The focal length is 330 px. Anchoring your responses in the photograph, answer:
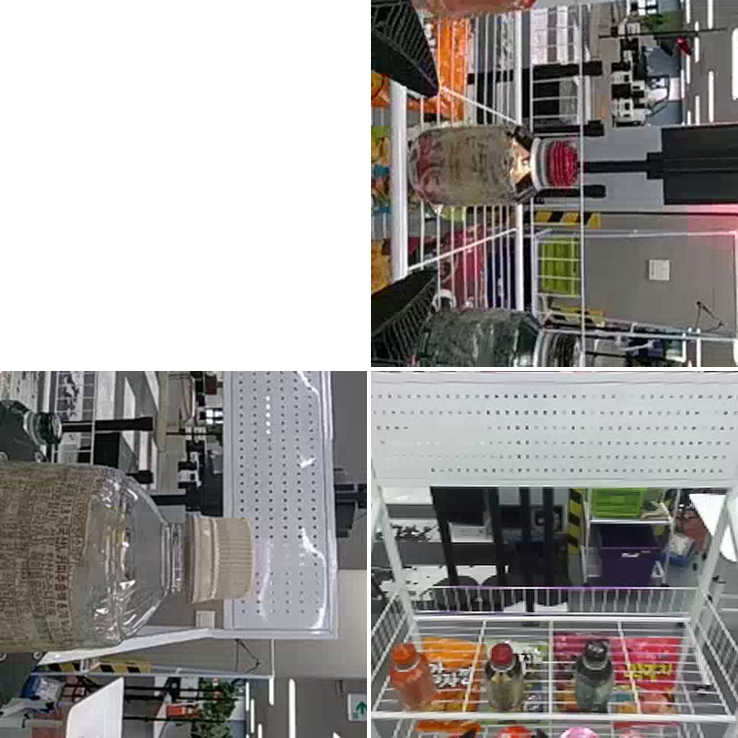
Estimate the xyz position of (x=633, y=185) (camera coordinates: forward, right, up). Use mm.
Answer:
(2044, 493, -14)

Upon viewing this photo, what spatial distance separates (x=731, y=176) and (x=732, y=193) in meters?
0.07

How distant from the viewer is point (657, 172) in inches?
51.79

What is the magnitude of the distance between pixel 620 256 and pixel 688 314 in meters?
0.51

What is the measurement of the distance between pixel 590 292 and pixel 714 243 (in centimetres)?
82.3

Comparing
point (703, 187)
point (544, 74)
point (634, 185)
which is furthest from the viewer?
point (634, 185)

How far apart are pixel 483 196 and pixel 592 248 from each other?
1952 millimetres

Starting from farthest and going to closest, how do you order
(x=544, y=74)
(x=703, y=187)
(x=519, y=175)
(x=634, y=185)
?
(x=634, y=185)
(x=544, y=74)
(x=703, y=187)
(x=519, y=175)

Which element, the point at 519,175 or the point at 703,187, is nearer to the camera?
the point at 519,175

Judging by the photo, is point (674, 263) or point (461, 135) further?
point (674, 263)

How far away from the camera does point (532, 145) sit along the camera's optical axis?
250 mm

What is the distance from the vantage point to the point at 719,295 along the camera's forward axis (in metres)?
1.87

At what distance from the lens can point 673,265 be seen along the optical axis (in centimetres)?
196.6

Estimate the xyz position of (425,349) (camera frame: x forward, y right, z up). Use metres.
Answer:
(0.267, -0.102, -0.132)

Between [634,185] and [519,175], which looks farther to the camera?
[634,185]

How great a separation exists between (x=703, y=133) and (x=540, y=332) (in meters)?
1.27

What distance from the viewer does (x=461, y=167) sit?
252mm

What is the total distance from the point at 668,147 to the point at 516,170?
1238 millimetres

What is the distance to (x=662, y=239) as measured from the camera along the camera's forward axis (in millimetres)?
1991

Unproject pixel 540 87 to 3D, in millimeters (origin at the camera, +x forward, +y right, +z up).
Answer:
(2236, -95, 644)

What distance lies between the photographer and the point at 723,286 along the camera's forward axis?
1864 millimetres

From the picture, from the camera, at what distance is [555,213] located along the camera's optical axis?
83.15 inches

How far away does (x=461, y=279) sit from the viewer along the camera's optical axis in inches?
20.20
